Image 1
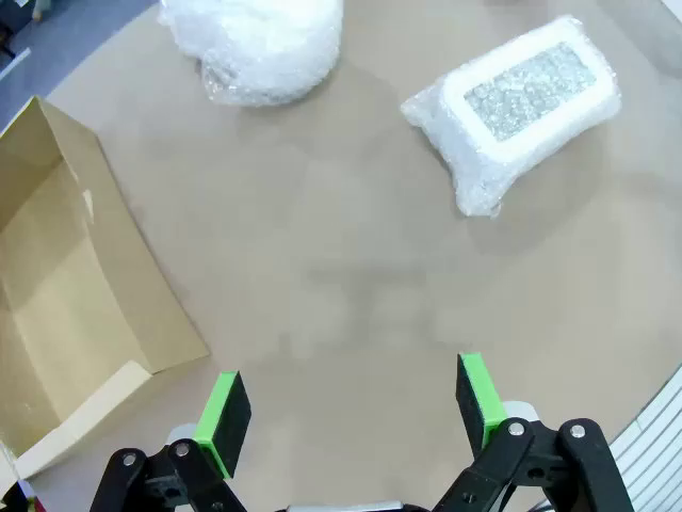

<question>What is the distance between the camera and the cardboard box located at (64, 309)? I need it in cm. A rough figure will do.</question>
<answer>28</answer>
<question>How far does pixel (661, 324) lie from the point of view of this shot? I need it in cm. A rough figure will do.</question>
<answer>25</answer>
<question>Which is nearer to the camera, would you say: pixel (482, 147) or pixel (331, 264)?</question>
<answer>pixel (482, 147)</answer>
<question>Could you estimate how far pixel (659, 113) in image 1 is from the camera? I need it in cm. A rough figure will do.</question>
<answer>27</answer>
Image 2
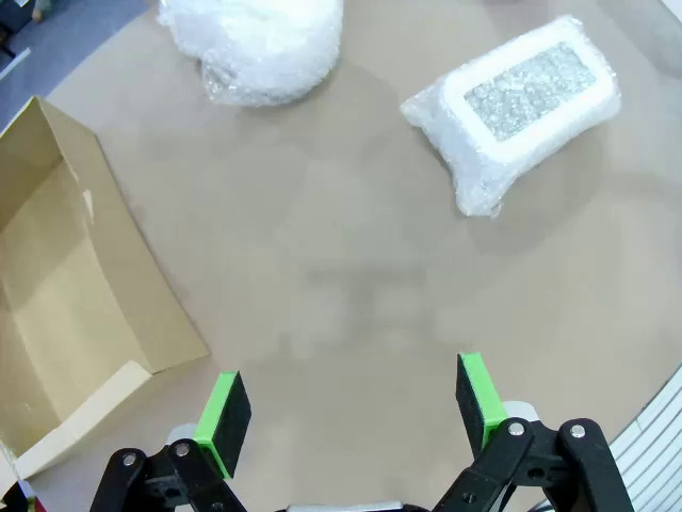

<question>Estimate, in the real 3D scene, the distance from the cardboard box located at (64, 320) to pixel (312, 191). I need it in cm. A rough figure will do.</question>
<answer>25</answer>
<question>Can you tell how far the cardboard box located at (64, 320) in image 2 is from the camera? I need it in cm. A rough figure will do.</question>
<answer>28</answer>
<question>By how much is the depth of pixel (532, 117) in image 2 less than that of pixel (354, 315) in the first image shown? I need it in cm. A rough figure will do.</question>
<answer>5</answer>
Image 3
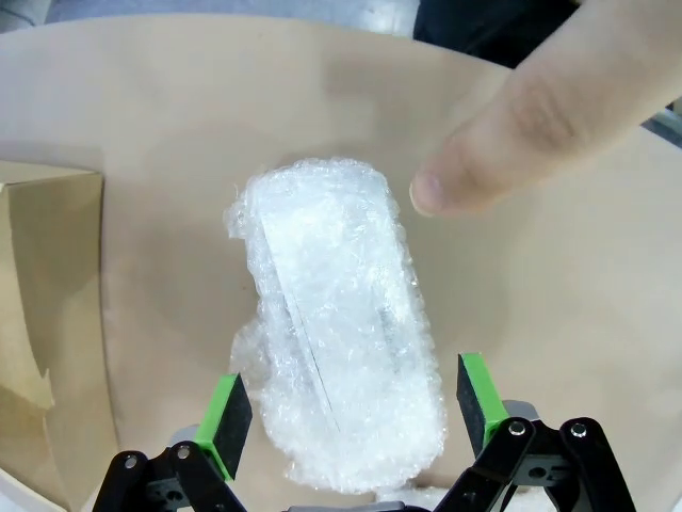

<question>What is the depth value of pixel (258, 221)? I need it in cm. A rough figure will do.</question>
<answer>14</answer>
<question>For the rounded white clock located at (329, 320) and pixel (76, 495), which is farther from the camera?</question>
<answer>pixel (76, 495)</answer>
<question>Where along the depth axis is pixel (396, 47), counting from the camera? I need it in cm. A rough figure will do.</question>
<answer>19</answer>
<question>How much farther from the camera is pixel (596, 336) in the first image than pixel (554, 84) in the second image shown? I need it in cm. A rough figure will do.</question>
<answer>3</answer>
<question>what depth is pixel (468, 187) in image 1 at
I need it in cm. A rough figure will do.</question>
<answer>24</answer>
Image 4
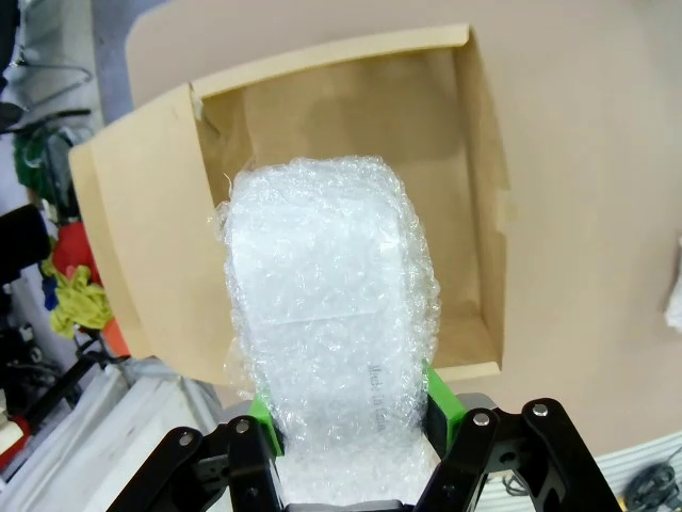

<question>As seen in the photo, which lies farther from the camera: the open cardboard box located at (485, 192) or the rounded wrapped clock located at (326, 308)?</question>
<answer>open cardboard box</answer>
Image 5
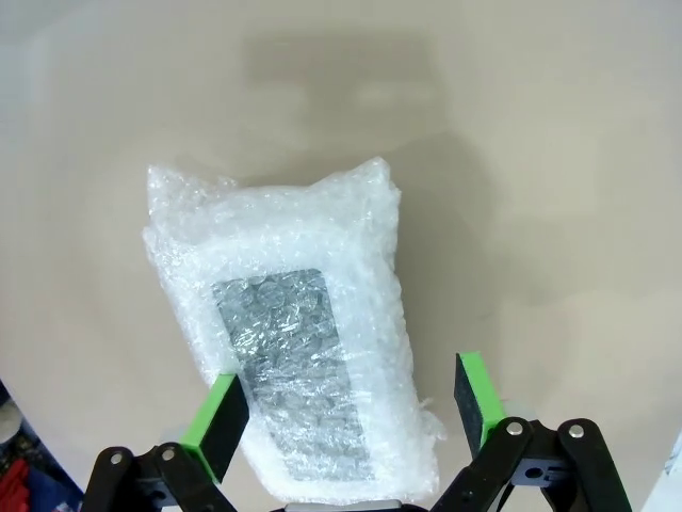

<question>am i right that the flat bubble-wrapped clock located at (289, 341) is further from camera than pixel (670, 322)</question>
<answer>No.</answer>
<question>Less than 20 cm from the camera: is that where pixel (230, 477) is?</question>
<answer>No.</answer>
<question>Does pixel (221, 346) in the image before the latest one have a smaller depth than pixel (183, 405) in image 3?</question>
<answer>No.</answer>
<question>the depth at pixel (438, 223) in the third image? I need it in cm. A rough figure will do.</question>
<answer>22</answer>
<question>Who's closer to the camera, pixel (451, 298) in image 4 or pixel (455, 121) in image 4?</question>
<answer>pixel (455, 121) in image 4</answer>
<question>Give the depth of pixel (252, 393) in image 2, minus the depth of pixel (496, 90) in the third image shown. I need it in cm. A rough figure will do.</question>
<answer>7</answer>
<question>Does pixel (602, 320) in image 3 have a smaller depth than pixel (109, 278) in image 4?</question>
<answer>Yes.</answer>
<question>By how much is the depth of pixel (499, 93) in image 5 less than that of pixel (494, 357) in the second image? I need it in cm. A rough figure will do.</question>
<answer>11</answer>
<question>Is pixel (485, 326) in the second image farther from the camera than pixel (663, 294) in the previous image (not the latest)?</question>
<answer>No.</answer>
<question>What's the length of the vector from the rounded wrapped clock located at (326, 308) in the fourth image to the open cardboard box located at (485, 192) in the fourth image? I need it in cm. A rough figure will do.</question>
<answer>20</answer>
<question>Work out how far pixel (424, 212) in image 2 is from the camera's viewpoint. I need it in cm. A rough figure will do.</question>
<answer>27</answer>
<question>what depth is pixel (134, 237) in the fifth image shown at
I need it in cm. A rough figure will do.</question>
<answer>18</answer>
